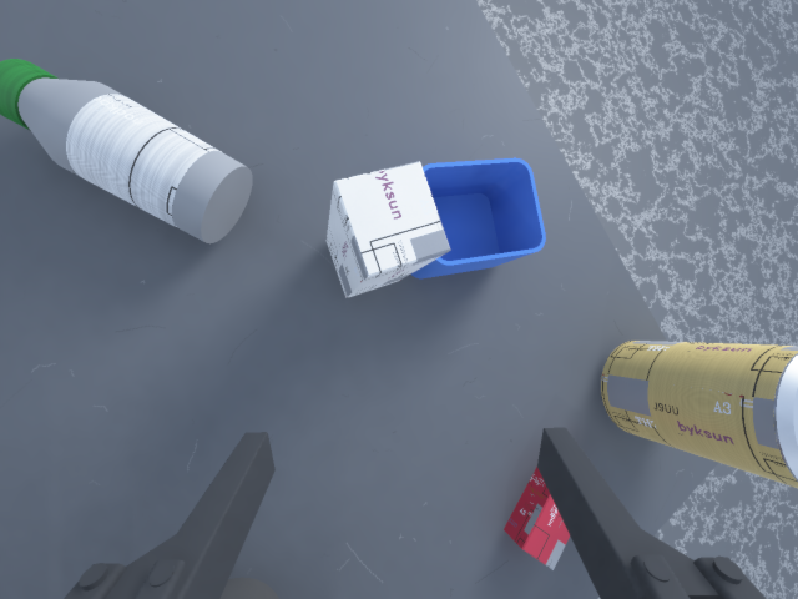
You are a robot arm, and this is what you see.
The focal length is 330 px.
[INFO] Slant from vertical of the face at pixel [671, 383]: 0 degrees
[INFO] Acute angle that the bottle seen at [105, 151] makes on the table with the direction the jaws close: 28 degrees
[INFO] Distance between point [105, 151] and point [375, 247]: 0.14 m
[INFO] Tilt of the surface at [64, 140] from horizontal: 37 degrees
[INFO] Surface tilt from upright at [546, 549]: 90 degrees
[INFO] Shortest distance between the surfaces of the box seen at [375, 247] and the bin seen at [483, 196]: 0.01 m
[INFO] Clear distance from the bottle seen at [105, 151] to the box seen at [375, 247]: 0.05 m
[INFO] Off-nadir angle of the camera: 15 degrees
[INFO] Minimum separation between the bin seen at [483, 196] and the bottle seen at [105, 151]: 0.09 m
